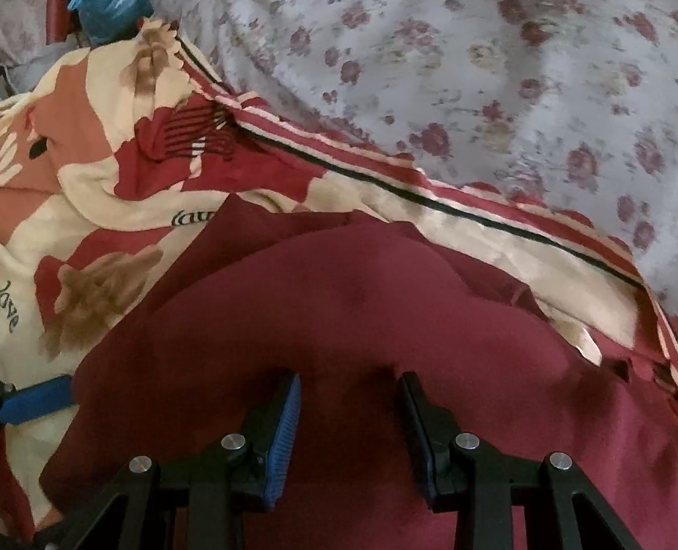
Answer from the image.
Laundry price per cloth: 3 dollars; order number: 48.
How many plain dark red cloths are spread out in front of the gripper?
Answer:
There is one plain dark red cloth.
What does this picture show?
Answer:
It shows black and blue gripper fingers over a dark red cloth lying on a patterned blanket.
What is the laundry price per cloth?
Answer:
3 dollars
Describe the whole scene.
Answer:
A dark red cloth lies spread over a cream, red and orange patterned blanket, with a pale floral fabric behind it. Black gripper fingers with blue inner pads reach in from the bottom edge. Something blue and shiny sits in the top left corner.
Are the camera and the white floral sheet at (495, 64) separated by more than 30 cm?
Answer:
no
